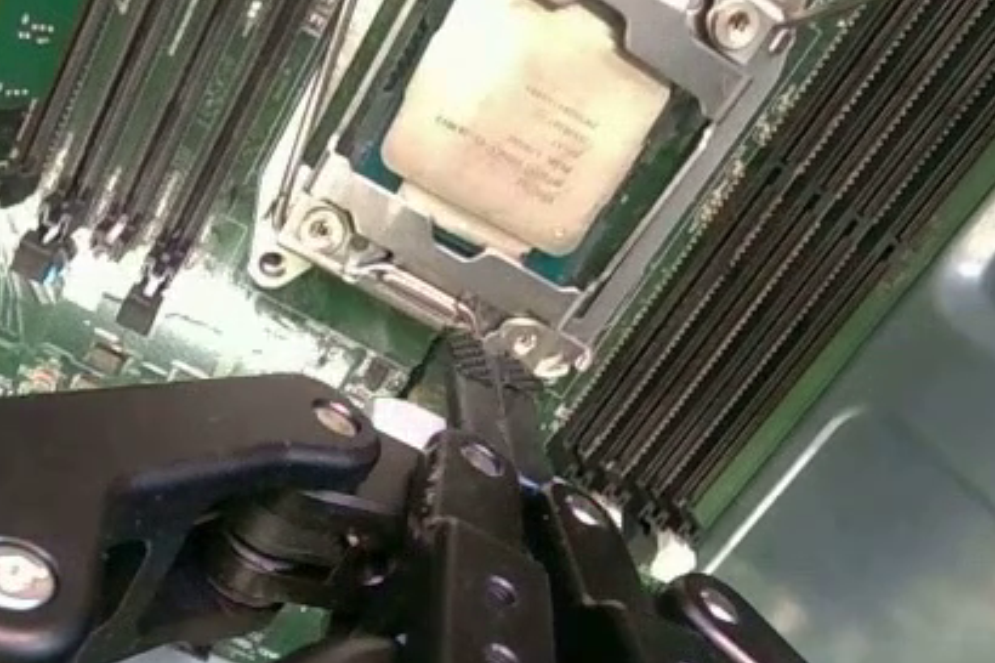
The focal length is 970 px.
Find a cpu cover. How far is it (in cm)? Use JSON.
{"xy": [345, 183], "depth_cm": 18.0}
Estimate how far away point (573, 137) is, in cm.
17.7
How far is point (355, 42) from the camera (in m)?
0.173
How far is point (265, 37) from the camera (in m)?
0.172
